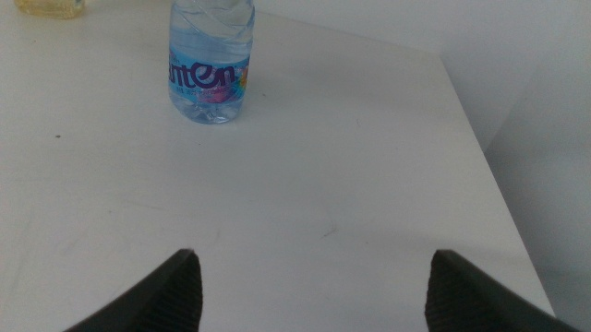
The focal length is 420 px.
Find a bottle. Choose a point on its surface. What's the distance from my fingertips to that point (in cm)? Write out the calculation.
Where the fingertips would meet: pixel (318, 276), depth: about 11.9 cm
Bottle: pixel (212, 23), depth: about 31.9 cm
Forward = object depth - fingertip depth = 31.9 - 11.9 = 20.0 cm
Right of the fingertips: about -7.0 cm
Down from the fingertips: about -14.0 cm
Total distance = sqrt(forward^2 + right^2 + down^2) = sqrt(20.0^2 + (-7.0)^2 + (-14.0)^2) = 25.4 cm
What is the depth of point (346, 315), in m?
0.26
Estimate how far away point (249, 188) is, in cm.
32.0
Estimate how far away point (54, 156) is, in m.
0.30
